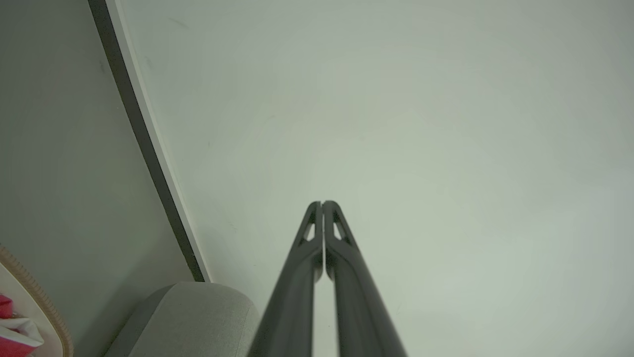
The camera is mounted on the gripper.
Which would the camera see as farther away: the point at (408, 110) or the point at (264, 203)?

The point at (264, 203).

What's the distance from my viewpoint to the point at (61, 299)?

About 17.1 inches.

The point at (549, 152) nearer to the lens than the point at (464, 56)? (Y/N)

N.

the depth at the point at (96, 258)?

About 20.2 inches.

